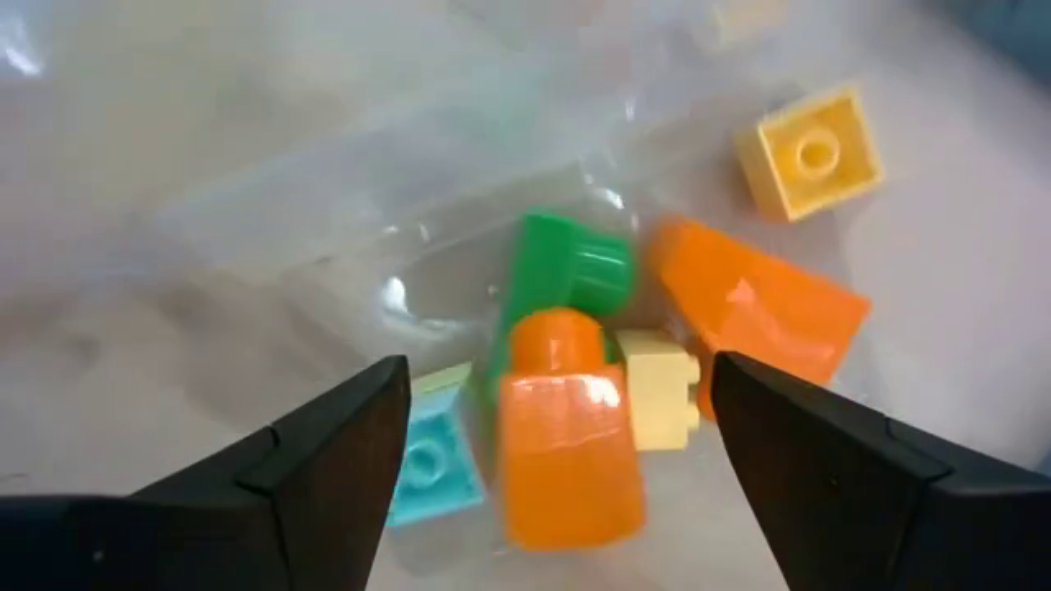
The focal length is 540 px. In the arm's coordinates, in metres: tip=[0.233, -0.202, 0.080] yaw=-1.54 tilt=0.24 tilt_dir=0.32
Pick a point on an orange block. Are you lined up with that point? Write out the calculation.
Orange block: pixel (565, 430)
Going straight down, the gripper lands at: (569, 341)
Offset right in the picture ≈ -0.001 m
Offset up in the picture ≈ -0.023 m
Picture right, in the arm's axes = (cos(yaw), sin(yaw)) = (cos(-1.54), sin(-1.54)) = (0.031, -1.000)
Picture up, in the arm's axes = (-sin(yaw), cos(yaw)) = (1.000, 0.031)
Move = offset right × picture right + offset up × picture up = -0.001 × (0.031, -1.000) + (-0.023) × (1.000, 0.031) = (-0.023, 0.000) m
Target = tip + move = (0.233, -0.202) + (-0.023, 0.000) = (0.210, -0.202) m
Distance to move = √((-0.023)² + 0.000²) = 0.023 m
Lined up (within 0.02 m)? 0.023 ≥ 0.02, so no
